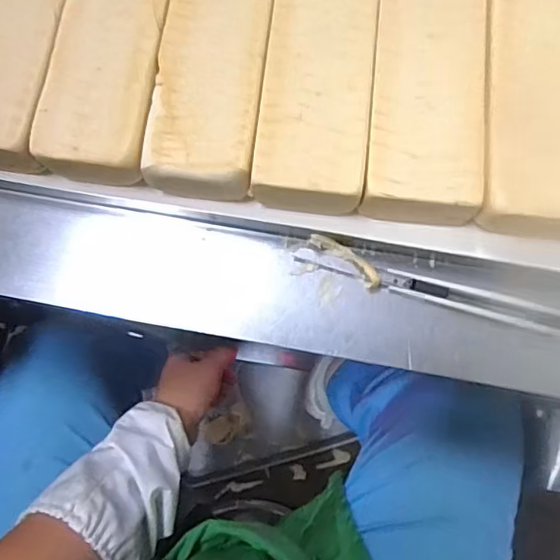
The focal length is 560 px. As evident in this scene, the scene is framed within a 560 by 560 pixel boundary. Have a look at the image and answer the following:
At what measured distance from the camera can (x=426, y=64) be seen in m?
0.385

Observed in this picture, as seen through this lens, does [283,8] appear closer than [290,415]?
Yes

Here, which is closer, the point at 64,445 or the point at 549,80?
the point at 549,80

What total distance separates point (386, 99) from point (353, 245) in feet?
0.347

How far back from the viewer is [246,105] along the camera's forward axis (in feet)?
1.254

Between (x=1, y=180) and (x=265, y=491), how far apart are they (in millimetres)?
946

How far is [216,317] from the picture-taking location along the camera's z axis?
51.1 cm

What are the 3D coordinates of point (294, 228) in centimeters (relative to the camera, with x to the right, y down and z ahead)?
(1.0, -3.8, 40.7)

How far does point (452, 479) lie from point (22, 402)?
0.416 meters

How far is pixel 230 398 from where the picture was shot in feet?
3.970

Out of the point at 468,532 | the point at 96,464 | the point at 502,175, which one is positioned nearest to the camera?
the point at 502,175

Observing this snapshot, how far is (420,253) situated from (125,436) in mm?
293

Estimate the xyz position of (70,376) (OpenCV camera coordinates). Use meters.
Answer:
(-0.213, 0.096, 0.565)

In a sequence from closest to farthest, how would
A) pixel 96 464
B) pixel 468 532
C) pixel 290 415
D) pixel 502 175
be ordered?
1. pixel 502 175
2. pixel 96 464
3. pixel 468 532
4. pixel 290 415

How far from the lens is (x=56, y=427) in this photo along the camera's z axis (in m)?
0.547

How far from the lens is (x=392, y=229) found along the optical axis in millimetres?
415

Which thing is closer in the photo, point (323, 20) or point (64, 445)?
point (323, 20)

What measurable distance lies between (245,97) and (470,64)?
0.524ft

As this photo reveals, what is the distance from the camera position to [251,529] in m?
0.508

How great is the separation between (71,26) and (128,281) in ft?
0.682

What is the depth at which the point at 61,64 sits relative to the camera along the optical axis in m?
0.390

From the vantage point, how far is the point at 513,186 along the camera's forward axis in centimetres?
37.1

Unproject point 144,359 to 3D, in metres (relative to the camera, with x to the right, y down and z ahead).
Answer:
(-0.209, 0.120, 0.860)
